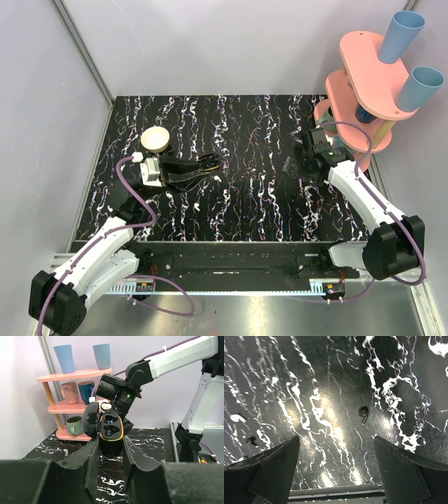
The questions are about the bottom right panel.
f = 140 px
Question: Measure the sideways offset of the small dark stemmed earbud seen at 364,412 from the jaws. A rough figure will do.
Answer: 5 cm to the right

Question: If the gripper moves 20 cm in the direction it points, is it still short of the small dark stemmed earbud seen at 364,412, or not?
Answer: No

